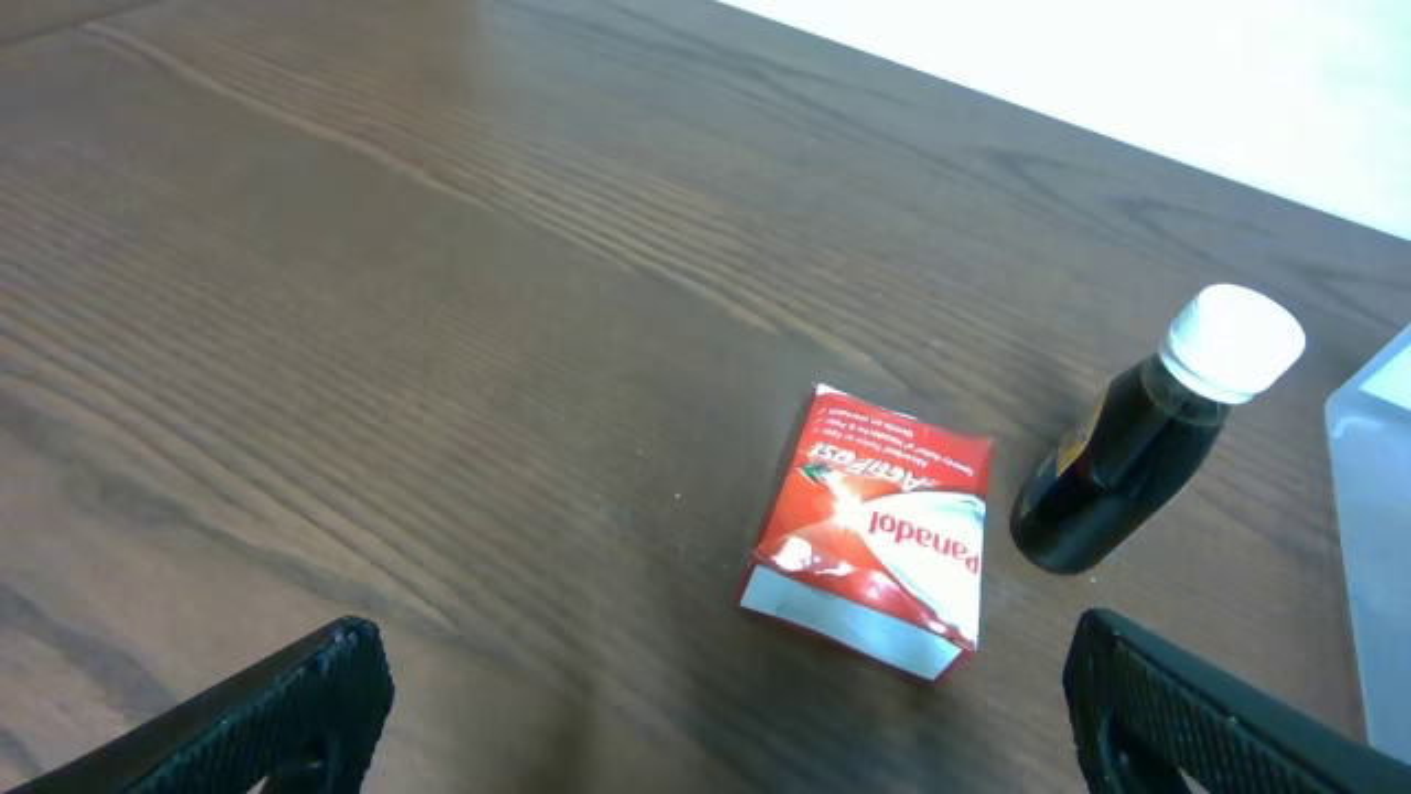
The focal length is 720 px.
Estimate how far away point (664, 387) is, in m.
0.299
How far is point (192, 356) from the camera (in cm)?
27.3
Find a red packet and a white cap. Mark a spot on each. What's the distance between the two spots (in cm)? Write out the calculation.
Red packet: at (865, 561), depth ≈ 22.0 cm
White cap: at (1231, 345), depth ≈ 19.7 cm
Difference in the image plane ≈ 11.7 cm
Depth difference = 22.0 - 19.7 = 2.3 cm
Distance = √(difference in the image plane² + depth difference²) = √(11.7² + 2.3²) = 11.9 cm
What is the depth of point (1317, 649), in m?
0.262
